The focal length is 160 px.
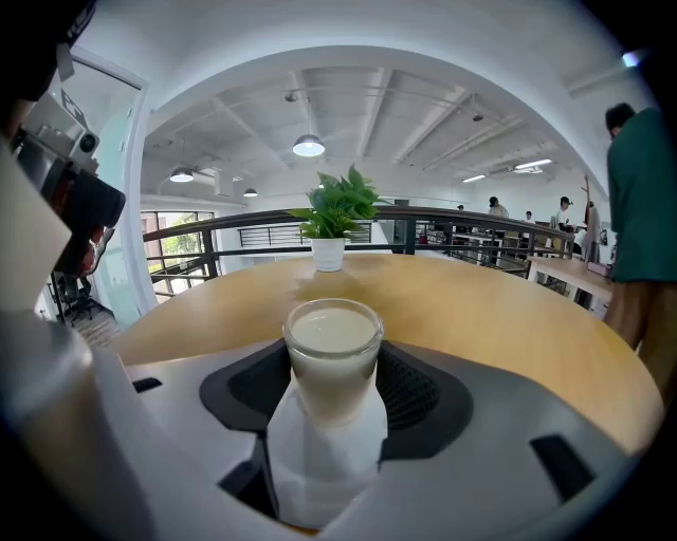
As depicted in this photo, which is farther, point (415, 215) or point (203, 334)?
point (415, 215)

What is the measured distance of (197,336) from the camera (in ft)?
0.552

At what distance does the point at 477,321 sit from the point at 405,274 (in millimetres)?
235

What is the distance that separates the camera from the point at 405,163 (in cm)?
481.3

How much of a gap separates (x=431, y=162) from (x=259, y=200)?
6380 millimetres

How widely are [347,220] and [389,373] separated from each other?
390 millimetres

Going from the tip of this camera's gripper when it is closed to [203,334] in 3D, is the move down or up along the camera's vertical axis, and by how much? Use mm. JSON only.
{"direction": "down", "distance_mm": 42}

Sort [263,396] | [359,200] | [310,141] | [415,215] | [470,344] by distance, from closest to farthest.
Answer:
[263,396]
[470,344]
[359,200]
[415,215]
[310,141]

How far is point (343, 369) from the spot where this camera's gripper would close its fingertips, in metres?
0.040

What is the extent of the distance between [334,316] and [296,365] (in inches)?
1.36

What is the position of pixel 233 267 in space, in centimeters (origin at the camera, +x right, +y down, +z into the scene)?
(-370.4, 5.5, 520.0)

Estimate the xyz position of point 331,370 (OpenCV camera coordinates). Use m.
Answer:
(-0.002, 0.050, 0.068)

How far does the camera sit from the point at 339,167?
5076mm

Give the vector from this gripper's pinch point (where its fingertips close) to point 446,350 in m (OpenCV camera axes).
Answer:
(0.133, 0.042, 0.041)

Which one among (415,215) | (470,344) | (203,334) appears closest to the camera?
(470,344)

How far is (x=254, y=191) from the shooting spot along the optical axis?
5.212 m

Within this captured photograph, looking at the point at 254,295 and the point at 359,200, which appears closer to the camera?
the point at 254,295

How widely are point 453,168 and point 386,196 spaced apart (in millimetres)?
2798

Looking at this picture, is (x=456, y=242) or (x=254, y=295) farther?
(x=456, y=242)

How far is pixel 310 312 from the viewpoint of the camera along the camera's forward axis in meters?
0.095

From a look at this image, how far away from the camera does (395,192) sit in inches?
209.40

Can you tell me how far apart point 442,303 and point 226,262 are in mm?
6208

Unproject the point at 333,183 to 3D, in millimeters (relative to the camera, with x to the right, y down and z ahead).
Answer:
(-5, -218, 390)

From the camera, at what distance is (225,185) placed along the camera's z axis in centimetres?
354.8

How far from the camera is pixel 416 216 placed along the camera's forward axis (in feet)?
2.754

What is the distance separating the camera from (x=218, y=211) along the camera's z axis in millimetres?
5140

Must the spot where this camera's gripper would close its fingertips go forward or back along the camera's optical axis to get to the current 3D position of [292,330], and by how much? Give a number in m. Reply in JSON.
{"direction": "back", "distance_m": 0.025}
